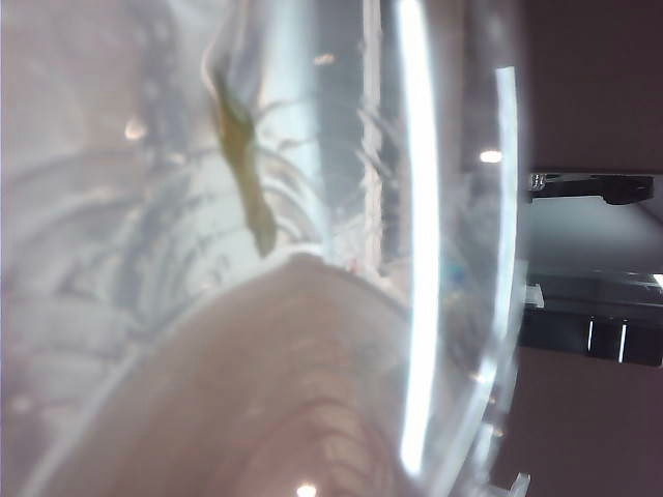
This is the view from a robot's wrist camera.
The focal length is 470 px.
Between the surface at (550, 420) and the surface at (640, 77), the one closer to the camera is the surface at (640, 77).
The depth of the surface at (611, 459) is 49.8 cm.
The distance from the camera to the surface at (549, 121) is 47.7 cm.
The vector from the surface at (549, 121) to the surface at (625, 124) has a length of 6.7 cm.
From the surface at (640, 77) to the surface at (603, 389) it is 31.4 cm.
